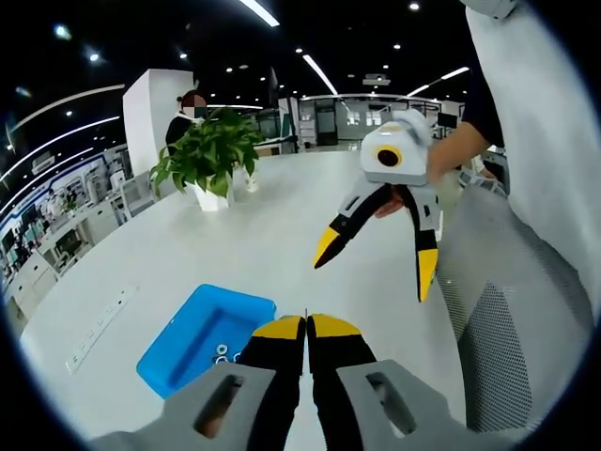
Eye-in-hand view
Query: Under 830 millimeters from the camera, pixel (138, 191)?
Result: no
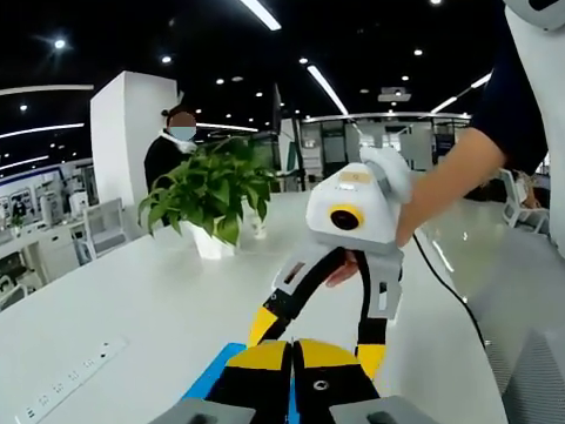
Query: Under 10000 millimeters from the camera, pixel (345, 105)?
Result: yes
